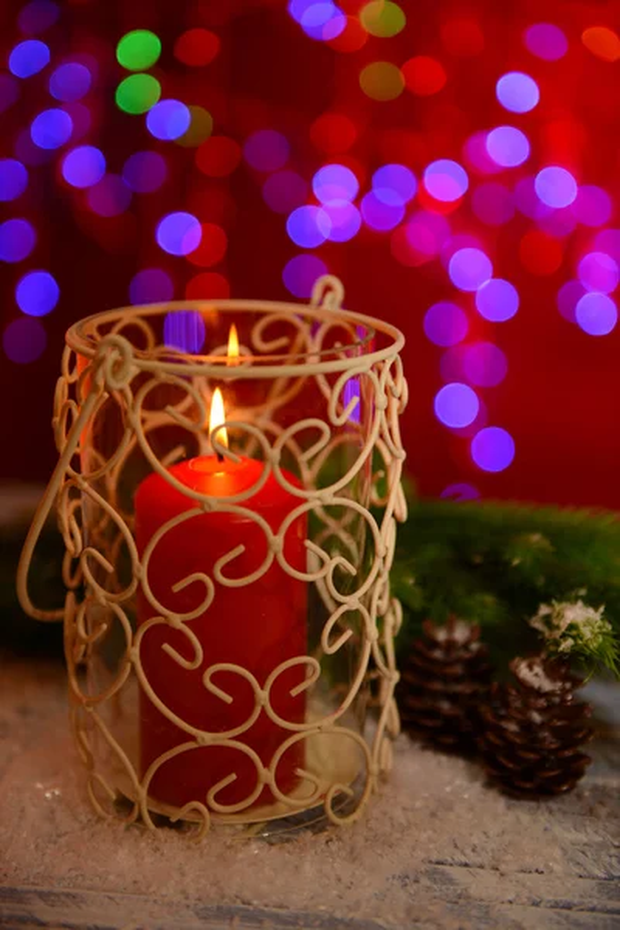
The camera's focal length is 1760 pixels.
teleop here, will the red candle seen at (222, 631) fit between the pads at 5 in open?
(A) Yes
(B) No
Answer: (A)
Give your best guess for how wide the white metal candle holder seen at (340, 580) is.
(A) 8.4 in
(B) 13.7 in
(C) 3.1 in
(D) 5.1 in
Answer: (D)
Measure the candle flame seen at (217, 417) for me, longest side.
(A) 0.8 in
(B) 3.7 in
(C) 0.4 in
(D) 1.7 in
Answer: (A)
